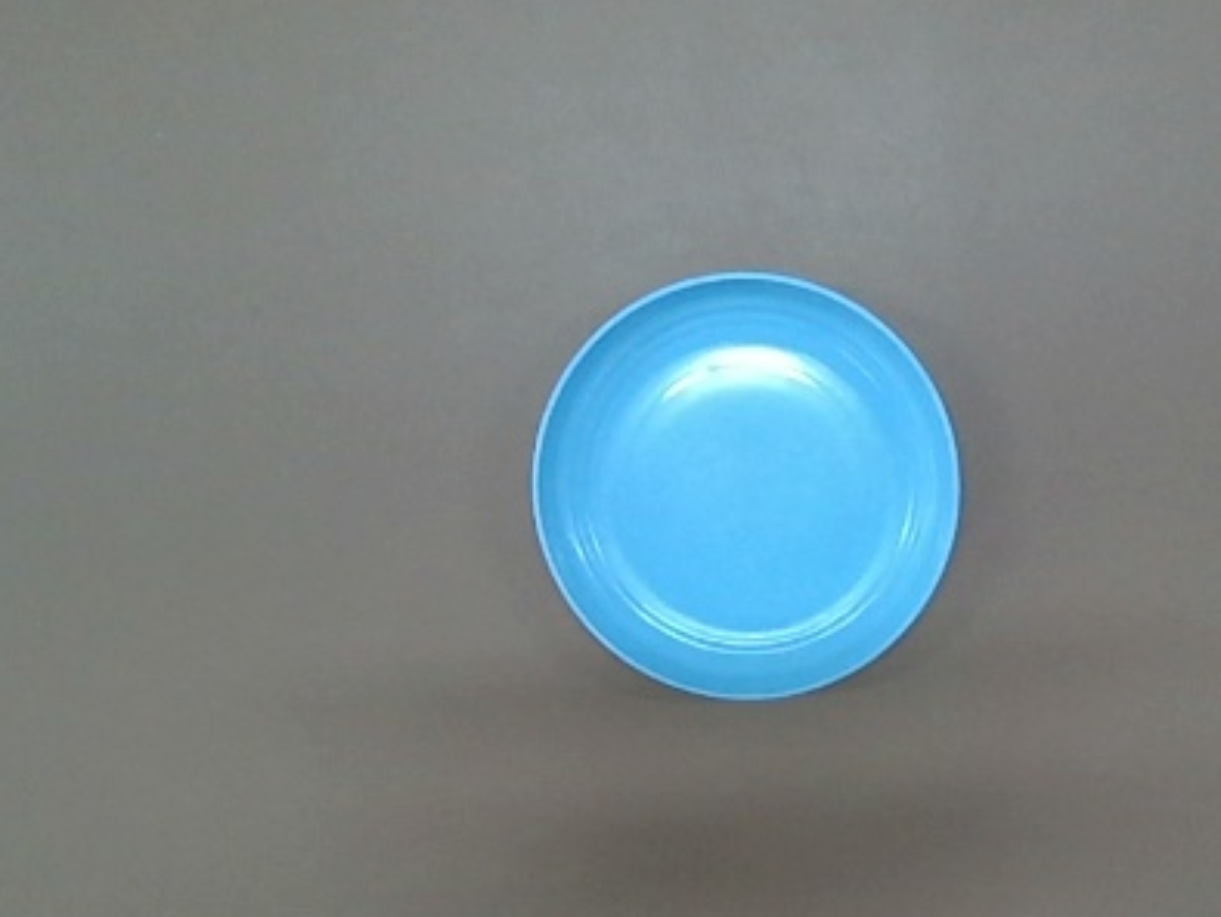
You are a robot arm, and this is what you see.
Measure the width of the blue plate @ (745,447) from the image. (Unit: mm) 198 millimeters
